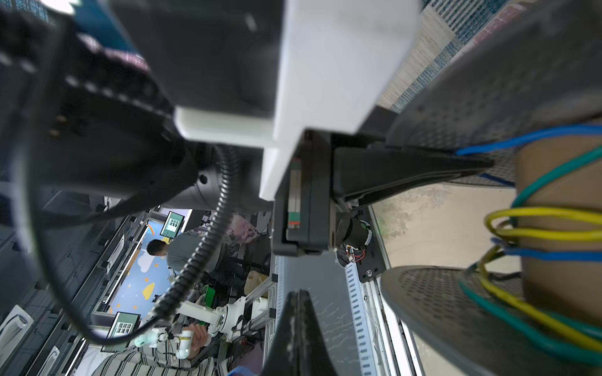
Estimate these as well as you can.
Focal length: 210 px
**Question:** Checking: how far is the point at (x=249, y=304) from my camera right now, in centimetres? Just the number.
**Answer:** 98.5

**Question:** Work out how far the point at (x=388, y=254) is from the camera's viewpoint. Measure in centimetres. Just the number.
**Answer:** 45.9

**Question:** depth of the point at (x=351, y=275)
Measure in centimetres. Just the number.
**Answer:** 52.5

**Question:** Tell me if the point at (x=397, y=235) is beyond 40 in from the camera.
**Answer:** no

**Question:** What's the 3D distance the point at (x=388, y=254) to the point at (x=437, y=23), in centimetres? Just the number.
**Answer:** 52.5

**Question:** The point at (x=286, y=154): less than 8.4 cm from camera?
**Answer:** yes

